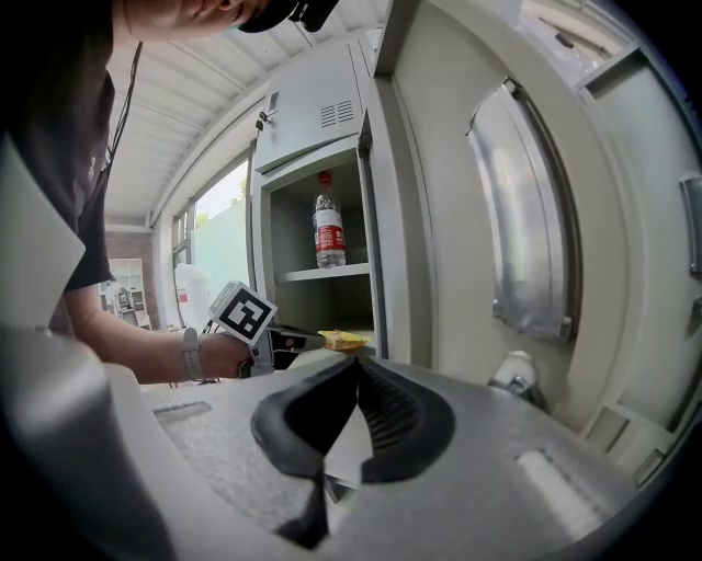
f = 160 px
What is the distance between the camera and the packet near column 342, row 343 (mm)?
Roughly 313 mm.
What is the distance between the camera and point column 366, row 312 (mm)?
Roughly 704 mm.
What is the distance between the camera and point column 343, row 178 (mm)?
Roughly 390 mm.
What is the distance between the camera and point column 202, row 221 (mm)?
Roughly 1793 mm.
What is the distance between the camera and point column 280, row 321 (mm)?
Roughly 373 mm.
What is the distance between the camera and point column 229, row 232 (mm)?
Roughly 1539 mm.
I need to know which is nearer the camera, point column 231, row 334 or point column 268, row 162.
Point column 231, row 334.
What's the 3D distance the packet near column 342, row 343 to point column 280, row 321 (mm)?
About 168 mm, straight-line.
